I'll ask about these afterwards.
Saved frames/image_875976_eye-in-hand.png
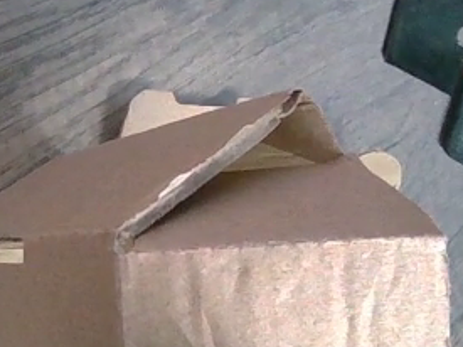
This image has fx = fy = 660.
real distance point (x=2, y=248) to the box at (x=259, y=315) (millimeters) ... 52
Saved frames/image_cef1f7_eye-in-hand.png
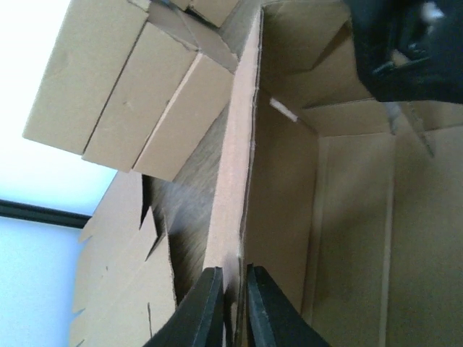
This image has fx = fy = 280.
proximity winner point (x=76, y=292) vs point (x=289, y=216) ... point (x=289, y=216)
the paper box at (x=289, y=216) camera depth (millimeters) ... 178
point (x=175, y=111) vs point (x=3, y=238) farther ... point (x=3, y=238)
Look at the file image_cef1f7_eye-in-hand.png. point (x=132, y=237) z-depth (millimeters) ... 467
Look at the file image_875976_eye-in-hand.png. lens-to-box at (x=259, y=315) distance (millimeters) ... 96
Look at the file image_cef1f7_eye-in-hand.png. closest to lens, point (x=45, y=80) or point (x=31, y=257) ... point (x=45, y=80)
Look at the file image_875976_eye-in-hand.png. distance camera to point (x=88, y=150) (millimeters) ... 171
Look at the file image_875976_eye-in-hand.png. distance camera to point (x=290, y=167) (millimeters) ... 139
